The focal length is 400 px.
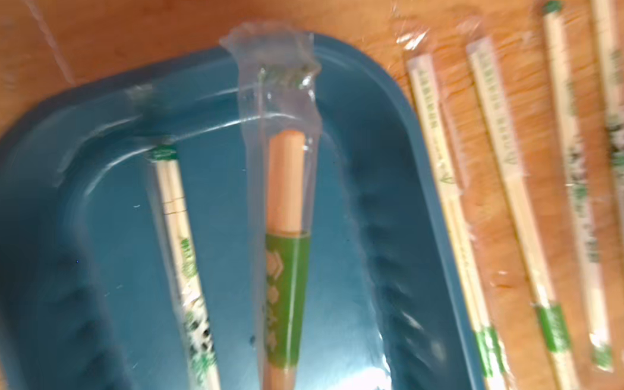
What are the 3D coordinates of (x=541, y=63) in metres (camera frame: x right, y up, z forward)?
(0.129, 0.070, 0.246)

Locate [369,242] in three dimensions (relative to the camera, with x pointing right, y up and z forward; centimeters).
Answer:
(2.9, -2.4, 21.4)

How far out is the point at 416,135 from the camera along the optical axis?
15.6cm

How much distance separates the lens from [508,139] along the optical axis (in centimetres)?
23.9

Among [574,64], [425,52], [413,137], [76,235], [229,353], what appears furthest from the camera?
[574,64]

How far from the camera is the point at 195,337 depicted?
0.640 feet

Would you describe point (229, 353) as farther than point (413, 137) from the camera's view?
Yes

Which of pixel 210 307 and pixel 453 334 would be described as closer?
pixel 453 334

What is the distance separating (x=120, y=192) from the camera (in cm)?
18.7

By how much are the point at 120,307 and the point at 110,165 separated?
0.07 metres

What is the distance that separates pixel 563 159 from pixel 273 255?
0.723 ft

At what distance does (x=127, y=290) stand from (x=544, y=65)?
25.6 cm

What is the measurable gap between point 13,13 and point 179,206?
0.12 metres

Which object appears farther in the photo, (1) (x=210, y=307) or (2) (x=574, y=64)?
(2) (x=574, y=64)

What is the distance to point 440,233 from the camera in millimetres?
160

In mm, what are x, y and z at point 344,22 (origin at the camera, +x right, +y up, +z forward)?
(16, 84, 216)

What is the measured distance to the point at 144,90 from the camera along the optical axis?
140 millimetres

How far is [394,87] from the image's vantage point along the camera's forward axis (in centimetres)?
15.4

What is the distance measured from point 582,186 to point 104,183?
26.6 cm

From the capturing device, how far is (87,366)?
0.16 meters

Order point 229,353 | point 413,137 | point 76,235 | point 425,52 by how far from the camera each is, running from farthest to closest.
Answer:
1. point 425,52
2. point 229,353
3. point 76,235
4. point 413,137

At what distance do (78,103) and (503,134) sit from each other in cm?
21.5

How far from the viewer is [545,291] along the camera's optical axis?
0.814ft
